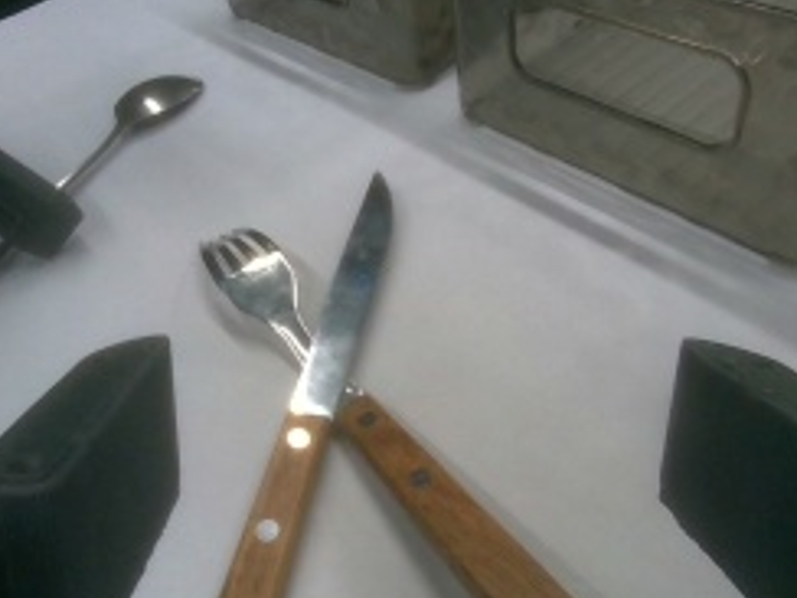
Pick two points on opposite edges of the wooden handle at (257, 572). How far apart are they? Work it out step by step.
True size ≈ 1.4 cm
Edges: (234, 564), (286, 583)
Apparent size = √((286 − 234)² + (583 − 564)²) = 55 px
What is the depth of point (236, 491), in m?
0.200
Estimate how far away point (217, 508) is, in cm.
19.8
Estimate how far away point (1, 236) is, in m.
0.269
